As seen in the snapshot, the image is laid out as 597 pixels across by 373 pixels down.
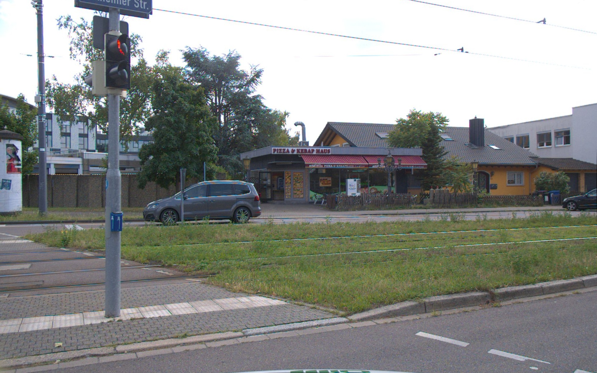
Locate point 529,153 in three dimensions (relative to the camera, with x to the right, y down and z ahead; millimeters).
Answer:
(21930, -2740, 48599)

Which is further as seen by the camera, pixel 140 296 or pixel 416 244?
pixel 416 244

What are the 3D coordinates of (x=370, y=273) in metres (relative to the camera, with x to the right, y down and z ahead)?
(1.06, 1.35, 7.90)

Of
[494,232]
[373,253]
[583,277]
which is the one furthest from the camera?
[494,232]

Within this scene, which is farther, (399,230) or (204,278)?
(399,230)

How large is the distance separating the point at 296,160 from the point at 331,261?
27194mm

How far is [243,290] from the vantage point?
6.92 meters

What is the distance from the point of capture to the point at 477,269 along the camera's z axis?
7.93 metres

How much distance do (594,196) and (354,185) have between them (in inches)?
602

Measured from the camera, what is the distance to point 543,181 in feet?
133

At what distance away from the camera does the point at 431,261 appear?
9.02 meters

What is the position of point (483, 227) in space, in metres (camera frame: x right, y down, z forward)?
(6.12, 1.42, 17.07)

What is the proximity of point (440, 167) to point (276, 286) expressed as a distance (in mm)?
32218

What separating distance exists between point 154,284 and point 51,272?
2539 millimetres

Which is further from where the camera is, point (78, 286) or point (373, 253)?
point (373, 253)

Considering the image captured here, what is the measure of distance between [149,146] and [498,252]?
25.4 m

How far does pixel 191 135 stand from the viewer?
30.3 meters

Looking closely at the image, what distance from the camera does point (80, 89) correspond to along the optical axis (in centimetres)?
3292

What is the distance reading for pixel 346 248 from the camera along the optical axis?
11785mm

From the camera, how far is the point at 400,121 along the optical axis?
1615 inches

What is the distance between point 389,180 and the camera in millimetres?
34020

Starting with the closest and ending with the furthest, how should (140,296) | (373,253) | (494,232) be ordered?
(140,296), (373,253), (494,232)

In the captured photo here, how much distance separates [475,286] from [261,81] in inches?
2383
